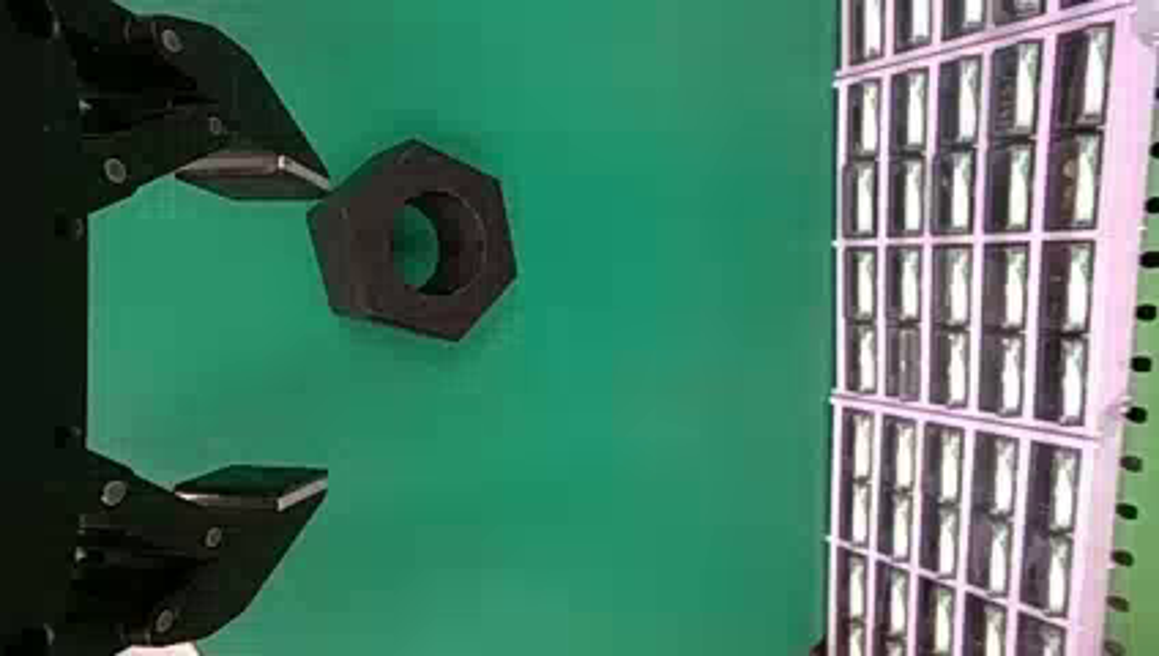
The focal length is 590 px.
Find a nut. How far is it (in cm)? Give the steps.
Location: (485, 255)
Endpoints: (319, 262), (506, 224)
Size in the image = sqrt((506 - 319)**2 + (262 - 224)**2) = 191 px
Real size ~ 9.2 cm
Depth = focal length * real size / size in the image = 590 * 9.2 / 191 = 28.4 cm
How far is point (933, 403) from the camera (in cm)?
56.4
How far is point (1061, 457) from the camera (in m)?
0.487
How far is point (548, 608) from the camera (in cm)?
40.9
